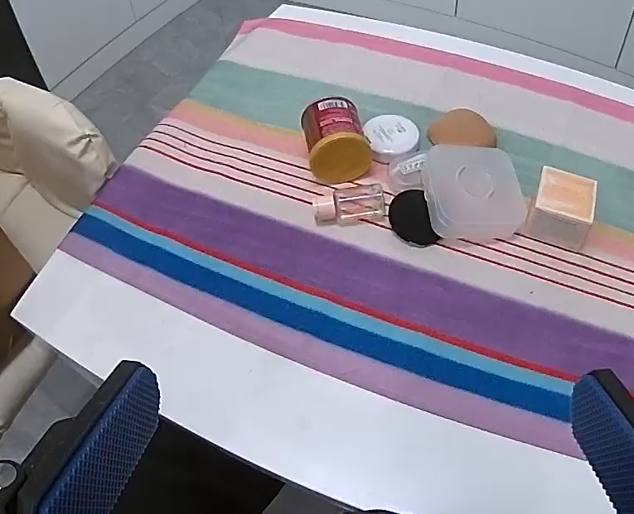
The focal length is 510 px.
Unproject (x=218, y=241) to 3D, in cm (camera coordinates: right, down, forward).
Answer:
(-8.7, -1.3, 44.5)

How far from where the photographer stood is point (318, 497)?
334 mm

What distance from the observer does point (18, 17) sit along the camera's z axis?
3.493ft

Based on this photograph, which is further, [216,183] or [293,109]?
[293,109]

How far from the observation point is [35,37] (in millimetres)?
1144

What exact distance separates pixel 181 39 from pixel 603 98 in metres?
1.329

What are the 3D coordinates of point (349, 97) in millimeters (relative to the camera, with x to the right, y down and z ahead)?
(34, -175, 540)

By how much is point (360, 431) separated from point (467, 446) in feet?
0.249

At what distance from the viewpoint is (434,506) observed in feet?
1.012

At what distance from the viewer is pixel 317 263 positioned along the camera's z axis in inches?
16.69

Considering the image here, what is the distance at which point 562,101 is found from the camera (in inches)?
20.28

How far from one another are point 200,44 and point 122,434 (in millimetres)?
1548

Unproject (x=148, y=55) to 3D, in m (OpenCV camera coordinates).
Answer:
(-0.535, -0.617, 1.442)

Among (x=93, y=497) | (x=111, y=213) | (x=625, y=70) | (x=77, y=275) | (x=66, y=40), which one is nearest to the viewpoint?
(x=93, y=497)

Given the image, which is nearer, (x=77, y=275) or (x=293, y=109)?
(x=77, y=275)

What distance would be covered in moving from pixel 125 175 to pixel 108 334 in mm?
176

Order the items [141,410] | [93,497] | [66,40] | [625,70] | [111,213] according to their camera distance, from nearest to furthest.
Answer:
[93,497]
[141,410]
[111,213]
[625,70]
[66,40]

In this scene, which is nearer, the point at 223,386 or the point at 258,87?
the point at 223,386

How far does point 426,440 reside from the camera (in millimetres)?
335

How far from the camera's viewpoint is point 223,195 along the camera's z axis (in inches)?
18.64

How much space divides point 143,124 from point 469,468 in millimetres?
1199

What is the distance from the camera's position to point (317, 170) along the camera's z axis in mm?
452

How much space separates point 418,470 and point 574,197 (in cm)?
25.1
